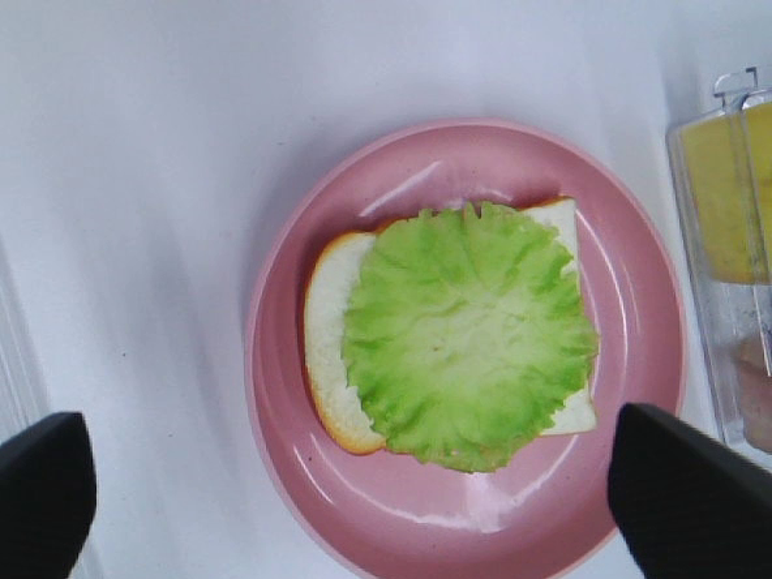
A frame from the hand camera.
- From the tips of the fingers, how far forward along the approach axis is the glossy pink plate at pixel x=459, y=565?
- Along where the gripper points, the separation between its tips and the glossy pink plate at pixel x=459, y=565 is 12.7 centimeters.
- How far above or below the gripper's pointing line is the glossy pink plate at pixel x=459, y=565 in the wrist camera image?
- The gripper-frame vertical offset from the gripper line to the glossy pink plate at pixel x=459, y=565 comes out to 15.1 centimeters down.
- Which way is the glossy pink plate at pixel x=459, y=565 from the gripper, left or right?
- With the gripper as reference, the glossy pink plate at pixel x=459, y=565 sits to the right.
